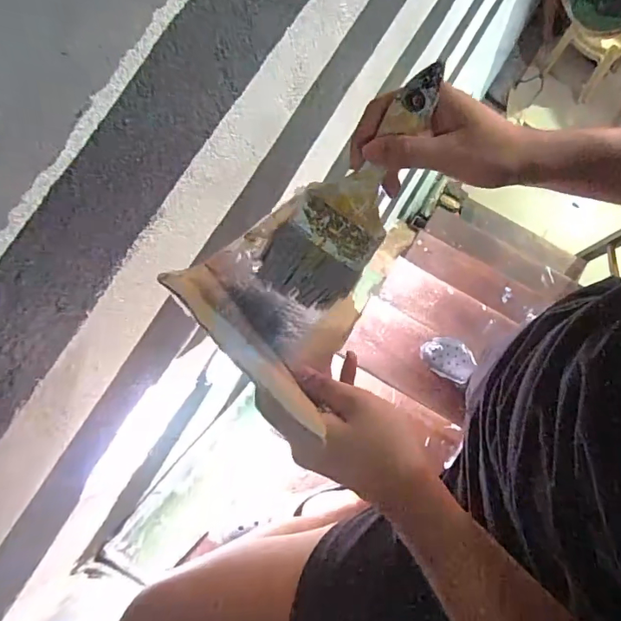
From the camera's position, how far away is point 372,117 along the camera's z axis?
34.0 centimetres

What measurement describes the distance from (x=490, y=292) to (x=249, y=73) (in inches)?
58.53

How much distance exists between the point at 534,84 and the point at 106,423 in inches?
100.27

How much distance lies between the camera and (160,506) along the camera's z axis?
1123 millimetres

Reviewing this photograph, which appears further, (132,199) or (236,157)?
(236,157)

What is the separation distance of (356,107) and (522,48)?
193.1 centimetres

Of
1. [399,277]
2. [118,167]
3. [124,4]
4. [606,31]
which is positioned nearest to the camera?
[124,4]

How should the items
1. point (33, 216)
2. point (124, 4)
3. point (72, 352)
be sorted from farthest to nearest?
point (72, 352) → point (33, 216) → point (124, 4)

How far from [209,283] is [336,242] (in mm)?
105

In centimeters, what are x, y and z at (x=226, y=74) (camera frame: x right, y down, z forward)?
(-9.1, -26.8, 54.1)

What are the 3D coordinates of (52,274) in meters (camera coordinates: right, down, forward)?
(-0.233, -0.040, 0.505)

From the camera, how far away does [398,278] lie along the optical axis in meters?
1.696

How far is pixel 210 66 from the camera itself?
0.511m

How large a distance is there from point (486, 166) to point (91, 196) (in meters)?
0.357

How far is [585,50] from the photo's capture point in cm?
209.4

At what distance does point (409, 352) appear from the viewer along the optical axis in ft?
4.707

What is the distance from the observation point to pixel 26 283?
1.594ft

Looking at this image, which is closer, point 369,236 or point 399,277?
point 369,236

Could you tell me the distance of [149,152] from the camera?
50.9 centimetres

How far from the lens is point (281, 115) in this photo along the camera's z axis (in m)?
0.683

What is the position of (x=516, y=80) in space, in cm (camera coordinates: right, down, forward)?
(110.9, -124.2, 233.3)

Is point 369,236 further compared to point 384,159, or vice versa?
point 369,236

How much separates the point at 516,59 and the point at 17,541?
2.642m
